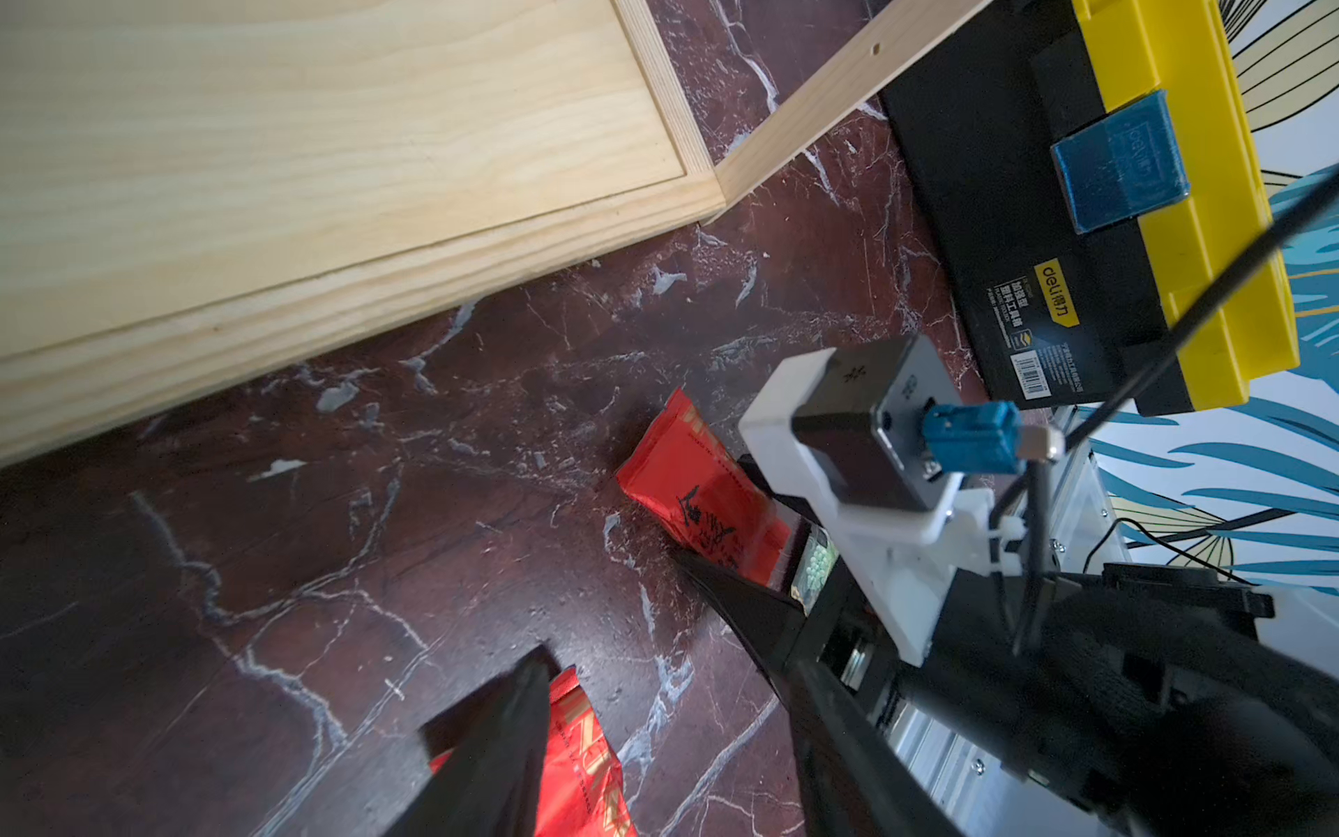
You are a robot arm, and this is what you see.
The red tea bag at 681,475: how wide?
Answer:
4.6 cm or so.
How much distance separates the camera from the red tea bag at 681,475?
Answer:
The depth is 21.4 cm.
